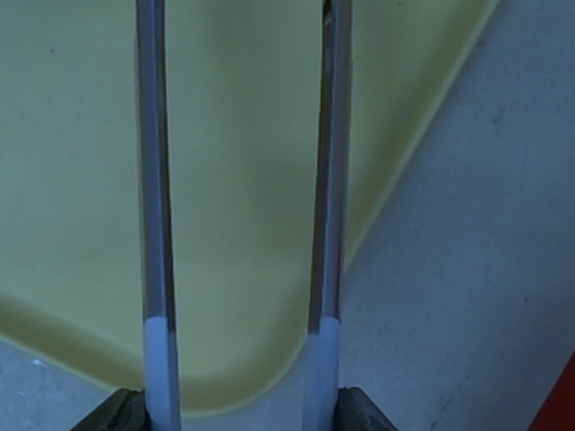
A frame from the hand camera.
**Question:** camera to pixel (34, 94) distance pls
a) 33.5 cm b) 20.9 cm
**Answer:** b

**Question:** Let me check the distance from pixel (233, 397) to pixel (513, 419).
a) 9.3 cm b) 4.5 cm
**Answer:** a

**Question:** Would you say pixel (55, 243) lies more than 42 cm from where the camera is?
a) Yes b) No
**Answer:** b

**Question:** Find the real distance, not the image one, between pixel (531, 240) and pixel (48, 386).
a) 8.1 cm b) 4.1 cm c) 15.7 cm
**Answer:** c

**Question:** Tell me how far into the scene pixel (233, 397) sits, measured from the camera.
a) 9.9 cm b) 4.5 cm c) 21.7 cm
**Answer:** c

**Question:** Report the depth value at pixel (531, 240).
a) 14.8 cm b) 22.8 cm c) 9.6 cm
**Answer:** b

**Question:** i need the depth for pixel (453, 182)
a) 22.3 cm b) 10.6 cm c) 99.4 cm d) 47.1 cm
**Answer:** a

